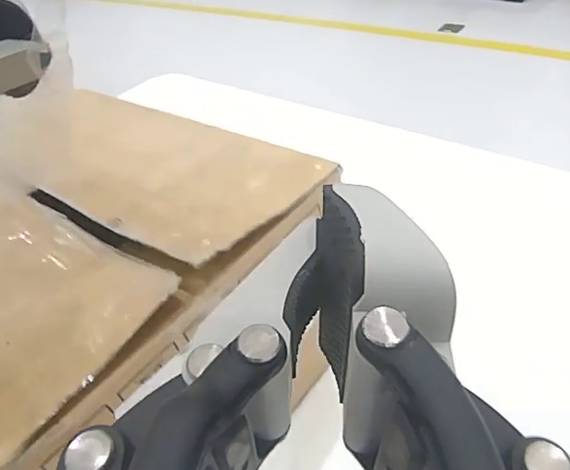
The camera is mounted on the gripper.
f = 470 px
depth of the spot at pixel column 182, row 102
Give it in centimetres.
Somewhere near 78.4 cm.
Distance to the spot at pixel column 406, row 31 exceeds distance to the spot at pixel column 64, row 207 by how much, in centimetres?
Just about 209.4 cm.
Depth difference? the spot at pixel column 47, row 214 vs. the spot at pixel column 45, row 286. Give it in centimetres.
Estimated 4.8 cm.
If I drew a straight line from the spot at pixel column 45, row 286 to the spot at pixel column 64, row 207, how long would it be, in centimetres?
Just about 7.5 cm.
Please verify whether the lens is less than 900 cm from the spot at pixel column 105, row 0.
yes
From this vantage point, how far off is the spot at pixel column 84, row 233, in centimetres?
27.8 cm, roughly.
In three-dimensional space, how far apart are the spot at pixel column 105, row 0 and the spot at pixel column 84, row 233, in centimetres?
It's about 427.1 cm.
